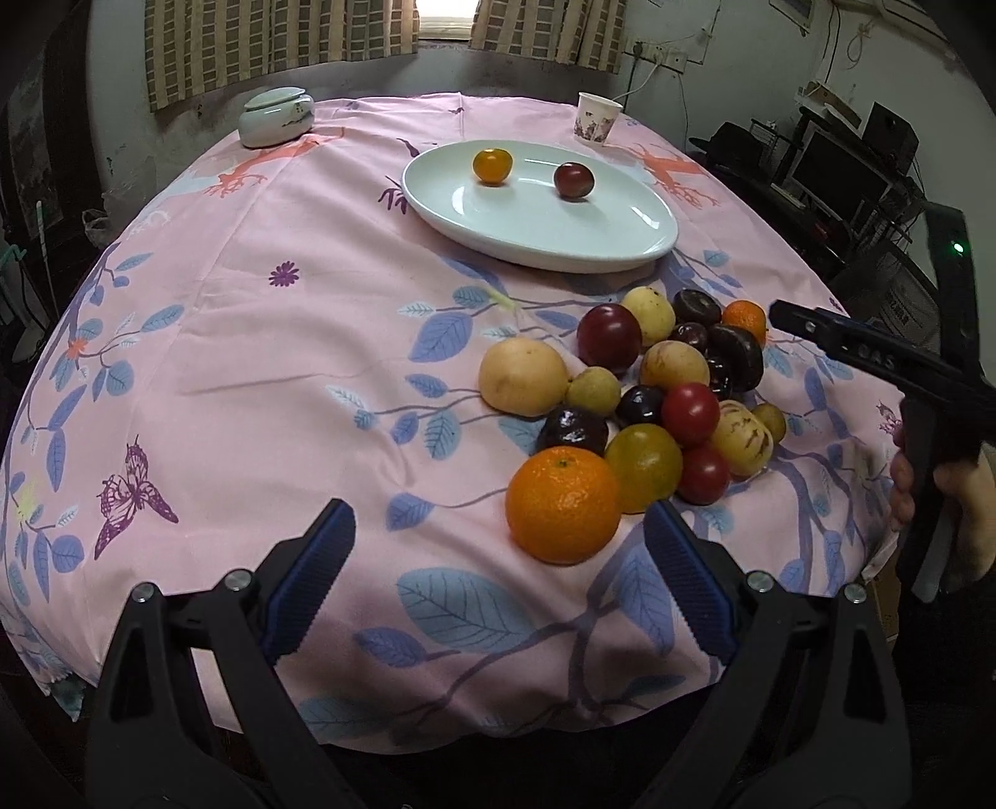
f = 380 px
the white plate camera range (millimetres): 333
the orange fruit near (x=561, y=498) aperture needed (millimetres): 43
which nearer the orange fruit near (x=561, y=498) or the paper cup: orange fruit
